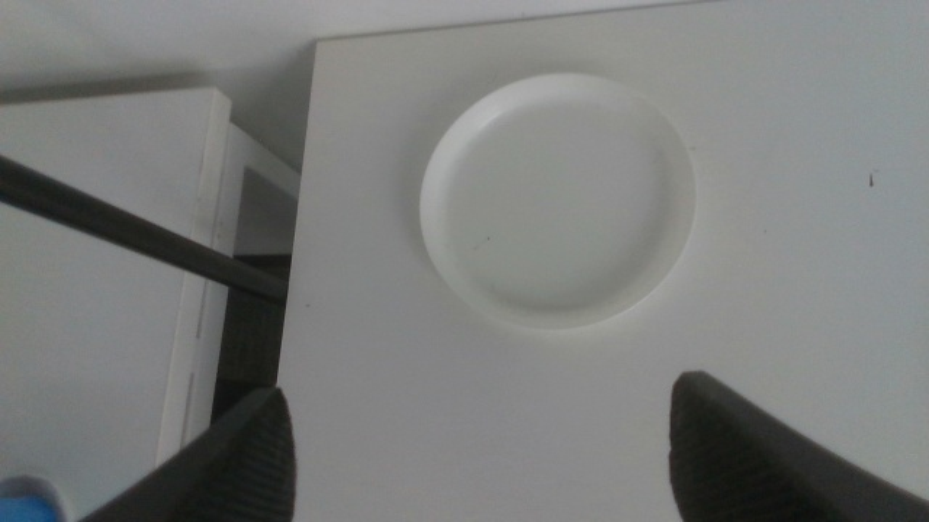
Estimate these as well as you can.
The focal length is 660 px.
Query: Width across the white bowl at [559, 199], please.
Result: 0.19 metres
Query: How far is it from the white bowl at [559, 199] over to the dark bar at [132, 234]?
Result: 0.27 metres
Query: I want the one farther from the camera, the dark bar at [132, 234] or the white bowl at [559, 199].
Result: the white bowl
